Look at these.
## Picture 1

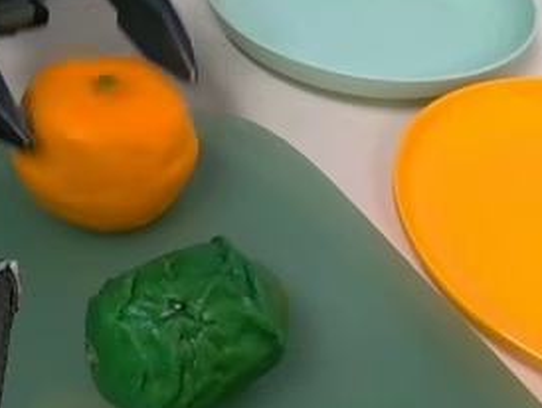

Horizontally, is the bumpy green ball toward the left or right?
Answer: Left.
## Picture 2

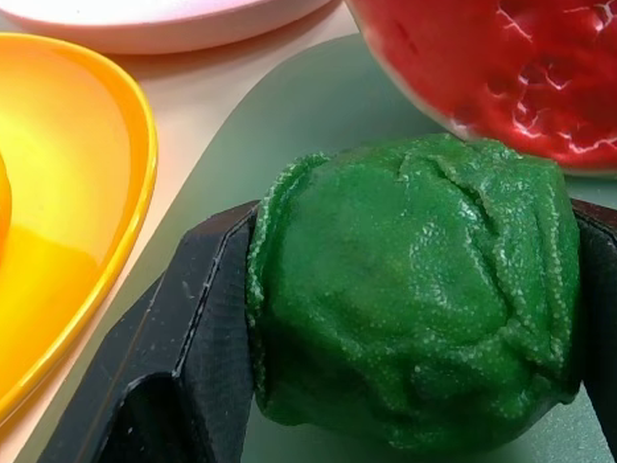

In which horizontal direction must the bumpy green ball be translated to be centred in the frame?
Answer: Left.
